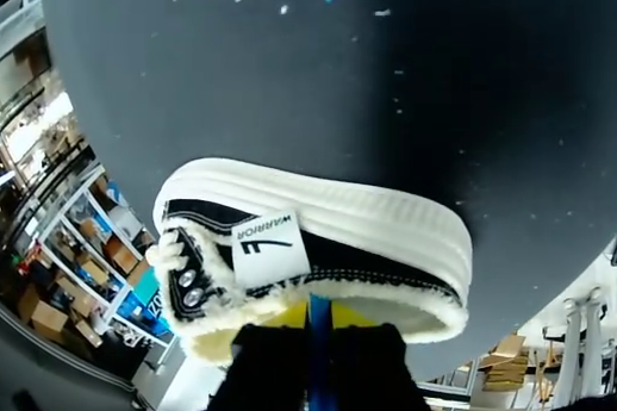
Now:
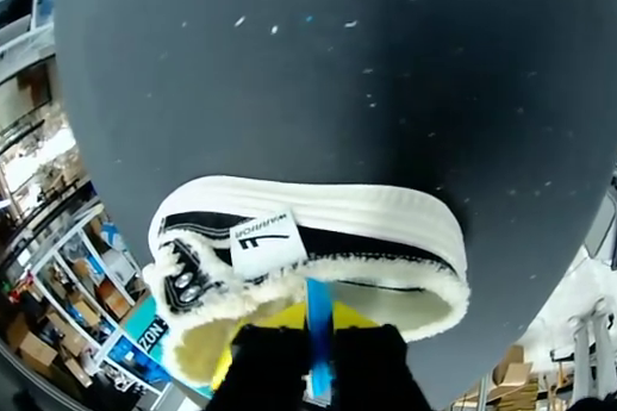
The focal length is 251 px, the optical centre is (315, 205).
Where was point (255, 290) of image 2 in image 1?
[256, 303]
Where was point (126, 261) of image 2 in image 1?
[133, 216]
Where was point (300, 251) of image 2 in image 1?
[303, 263]
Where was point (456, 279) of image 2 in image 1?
[458, 306]
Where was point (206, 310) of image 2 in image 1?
[208, 321]
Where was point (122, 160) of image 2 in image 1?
[123, 133]
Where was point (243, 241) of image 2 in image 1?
[245, 244]
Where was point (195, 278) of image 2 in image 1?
[198, 278]
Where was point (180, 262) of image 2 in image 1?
[184, 255]
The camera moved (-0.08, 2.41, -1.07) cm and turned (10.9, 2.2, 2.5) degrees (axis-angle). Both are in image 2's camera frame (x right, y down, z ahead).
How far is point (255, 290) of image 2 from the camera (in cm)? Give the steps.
Same point in image 1: (256, 303)
Lens distortion: too large to triangulate
Depth by eye ≈ 9.5 cm
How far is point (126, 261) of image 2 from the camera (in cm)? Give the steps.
Same point in image 1: (133, 216)
Lens distortion: too large to triangulate
Depth by eye ≈ 189.1 cm
